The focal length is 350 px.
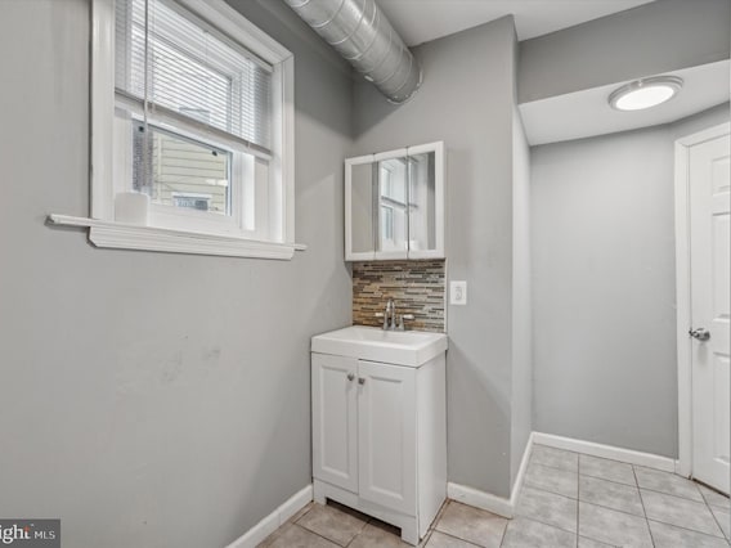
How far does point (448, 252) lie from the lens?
205 centimetres

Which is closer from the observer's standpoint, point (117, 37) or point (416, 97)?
point (117, 37)

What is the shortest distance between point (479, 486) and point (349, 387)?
924 millimetres

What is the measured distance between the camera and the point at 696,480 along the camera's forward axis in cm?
205

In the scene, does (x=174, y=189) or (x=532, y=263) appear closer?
(x=174, y=189)

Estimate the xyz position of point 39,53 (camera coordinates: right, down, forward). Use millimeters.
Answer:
(-946, -643, 1084)

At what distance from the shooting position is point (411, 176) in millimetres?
2105

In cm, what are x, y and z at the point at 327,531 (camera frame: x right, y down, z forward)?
(-18, 126, 174)

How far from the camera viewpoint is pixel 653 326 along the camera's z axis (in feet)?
7.39

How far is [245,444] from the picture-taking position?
165cm

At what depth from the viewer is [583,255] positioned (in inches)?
97.8

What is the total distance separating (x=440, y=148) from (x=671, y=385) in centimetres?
212

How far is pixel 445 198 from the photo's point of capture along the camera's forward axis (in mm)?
2048

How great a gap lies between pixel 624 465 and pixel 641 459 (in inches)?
4.3

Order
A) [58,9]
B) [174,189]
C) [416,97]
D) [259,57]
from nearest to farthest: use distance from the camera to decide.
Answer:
[58,9]
[174,189]
[259,57]
[416,97]

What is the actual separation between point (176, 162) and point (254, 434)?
4.12 feet

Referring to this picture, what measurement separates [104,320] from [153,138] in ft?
2.36

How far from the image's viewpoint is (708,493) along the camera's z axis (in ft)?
6.37

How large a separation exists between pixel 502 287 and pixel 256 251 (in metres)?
1.28

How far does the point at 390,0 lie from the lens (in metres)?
1.83

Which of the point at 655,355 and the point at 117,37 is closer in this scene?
the point at 117,37

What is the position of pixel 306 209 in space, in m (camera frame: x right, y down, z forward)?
(-0.32, -0.37, 2.02)

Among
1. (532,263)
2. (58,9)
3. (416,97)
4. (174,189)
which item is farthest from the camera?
(532,263)
